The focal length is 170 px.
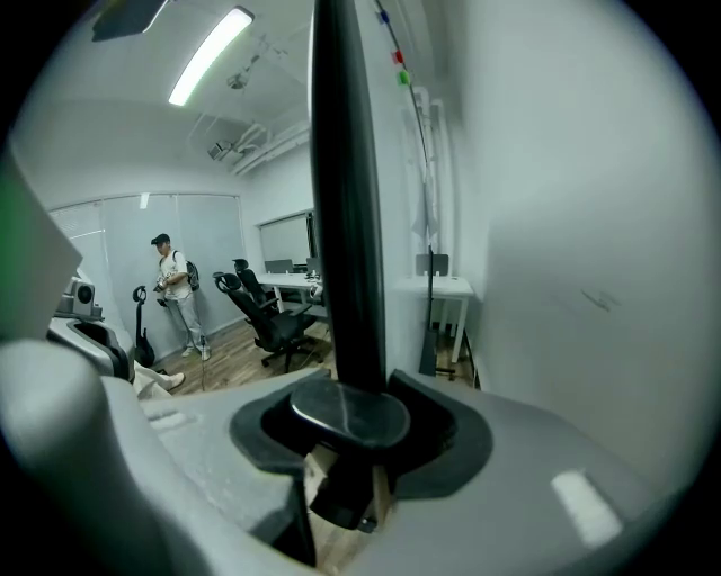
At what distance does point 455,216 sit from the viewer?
1833 mm

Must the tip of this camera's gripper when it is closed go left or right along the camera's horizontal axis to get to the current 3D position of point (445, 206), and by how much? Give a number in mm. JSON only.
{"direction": "right", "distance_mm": 1033}

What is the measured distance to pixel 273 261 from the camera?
9.950ft

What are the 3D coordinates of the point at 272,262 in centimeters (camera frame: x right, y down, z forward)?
(-175.1, -46.2, 305.3)

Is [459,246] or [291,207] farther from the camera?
[291,207]

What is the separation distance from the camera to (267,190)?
9.114 feet

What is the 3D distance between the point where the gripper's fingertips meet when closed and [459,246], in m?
2.224

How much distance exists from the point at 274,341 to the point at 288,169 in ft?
9.305

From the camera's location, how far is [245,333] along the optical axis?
2370 millimetres

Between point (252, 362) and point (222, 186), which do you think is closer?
point (252, 362)

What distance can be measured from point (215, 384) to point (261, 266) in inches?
99.80

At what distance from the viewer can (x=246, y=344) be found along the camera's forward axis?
2079 mm

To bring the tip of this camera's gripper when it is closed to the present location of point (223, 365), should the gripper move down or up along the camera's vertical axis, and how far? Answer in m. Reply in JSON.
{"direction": "down", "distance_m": 0.935}

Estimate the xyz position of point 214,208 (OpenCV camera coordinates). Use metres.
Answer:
(-2.727, -1.441, 2.385)

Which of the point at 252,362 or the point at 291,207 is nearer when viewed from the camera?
the point at 252,362

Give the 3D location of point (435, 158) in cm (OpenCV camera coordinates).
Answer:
(91.9, -161.5, 173.2)

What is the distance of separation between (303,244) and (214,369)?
2304 millimetres

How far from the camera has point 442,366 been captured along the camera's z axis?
1456 millimetres

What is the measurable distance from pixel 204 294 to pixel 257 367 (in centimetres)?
184.8

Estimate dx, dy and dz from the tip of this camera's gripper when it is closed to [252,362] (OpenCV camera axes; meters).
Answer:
(-1.303, 0.866, 1.623)

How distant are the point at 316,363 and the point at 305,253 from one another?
75.26 inches

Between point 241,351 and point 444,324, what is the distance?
106.57 inches

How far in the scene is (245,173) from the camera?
109.43 inches

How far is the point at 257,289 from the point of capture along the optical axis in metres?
2.427

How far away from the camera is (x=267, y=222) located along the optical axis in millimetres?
2914
